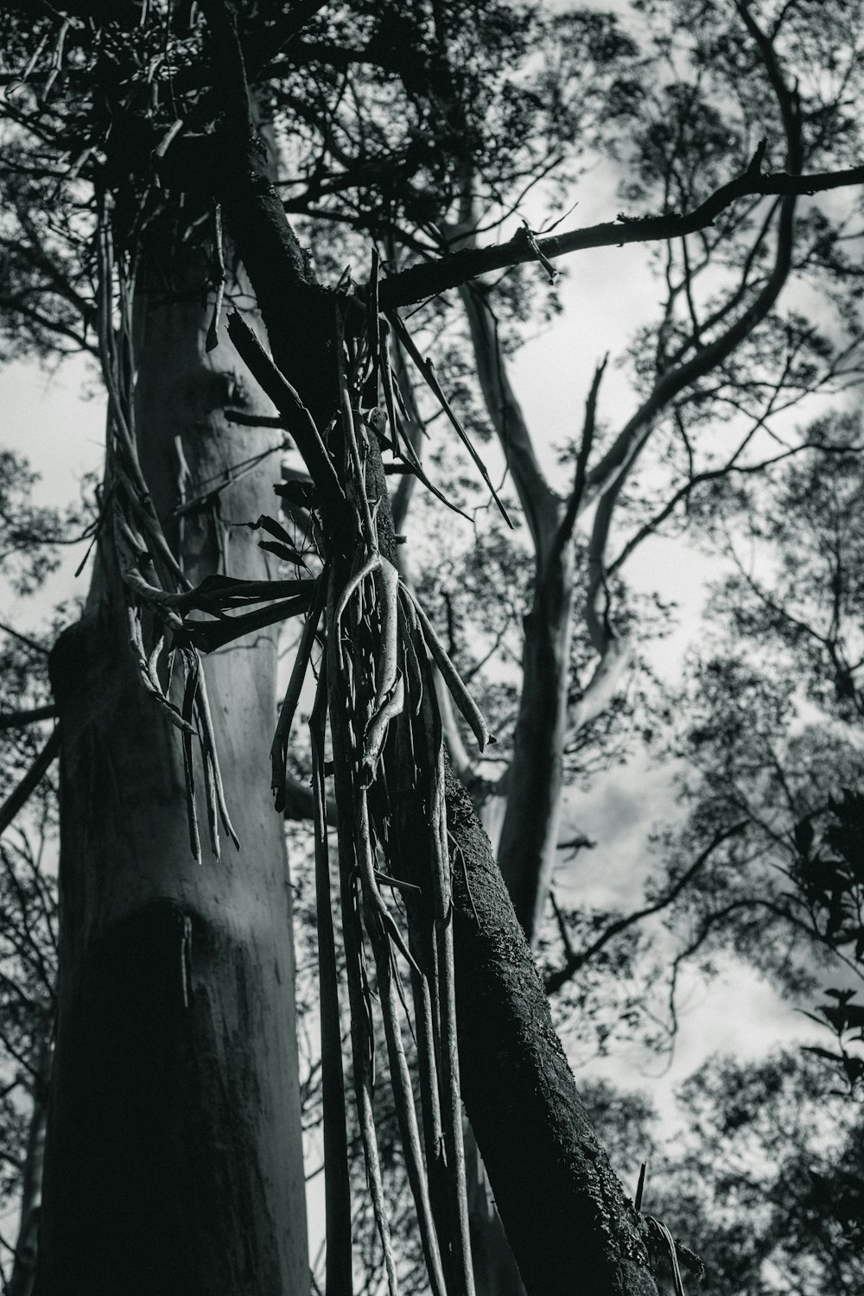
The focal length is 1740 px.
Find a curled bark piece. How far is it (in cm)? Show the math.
Pixel: (293, 695)
Edges: (277, 811), (321, 573)
Size in pixels = √((321 − 277)² + (811 − 573)²) = 242 px
Physical size ≈ 65.0 cm
Depth = focal length × physical size / size in pixels = 1740 × 65.0 / 242 = 467.4 cm
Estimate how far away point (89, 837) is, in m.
6.403
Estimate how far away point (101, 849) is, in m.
6.331
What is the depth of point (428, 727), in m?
4.680
